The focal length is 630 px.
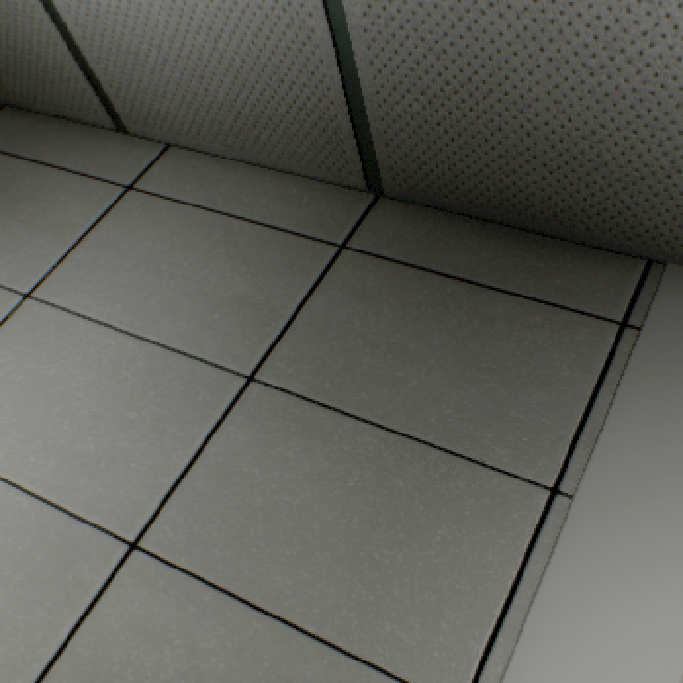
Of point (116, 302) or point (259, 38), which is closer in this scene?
point (259, 38)

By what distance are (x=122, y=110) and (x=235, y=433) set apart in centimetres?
131

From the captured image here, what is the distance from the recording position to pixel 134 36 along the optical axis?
6.61 feet

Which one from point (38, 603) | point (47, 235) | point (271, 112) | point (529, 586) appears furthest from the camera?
point (47, 235)

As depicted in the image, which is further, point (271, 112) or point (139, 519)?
point (271, 112)

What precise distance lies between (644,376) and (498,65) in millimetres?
758

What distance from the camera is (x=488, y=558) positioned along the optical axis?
1.22m

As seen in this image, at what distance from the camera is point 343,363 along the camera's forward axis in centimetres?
162

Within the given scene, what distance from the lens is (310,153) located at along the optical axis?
198 cm

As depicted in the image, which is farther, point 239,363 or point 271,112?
point 271,112

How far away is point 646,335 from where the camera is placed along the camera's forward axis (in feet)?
4.70

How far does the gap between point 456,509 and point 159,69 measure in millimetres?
1564

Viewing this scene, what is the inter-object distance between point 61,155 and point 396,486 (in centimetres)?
179

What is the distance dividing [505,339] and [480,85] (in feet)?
1.90

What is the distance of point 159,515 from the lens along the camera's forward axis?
147 centimetres

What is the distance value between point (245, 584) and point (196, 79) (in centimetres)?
144

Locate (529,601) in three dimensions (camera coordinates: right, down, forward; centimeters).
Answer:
(37, 52, 115)

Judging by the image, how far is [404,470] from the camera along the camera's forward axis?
1393mm

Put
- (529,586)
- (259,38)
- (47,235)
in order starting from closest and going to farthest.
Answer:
(529,586) → (259,38) → (47,235)

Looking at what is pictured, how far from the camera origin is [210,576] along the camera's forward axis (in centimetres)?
135

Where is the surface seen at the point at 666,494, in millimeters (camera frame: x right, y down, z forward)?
(673, 314, 1188)

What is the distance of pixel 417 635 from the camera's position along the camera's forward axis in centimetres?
116

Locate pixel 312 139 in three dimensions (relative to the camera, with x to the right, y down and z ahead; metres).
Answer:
(-0.07, -0.56, 1.93)
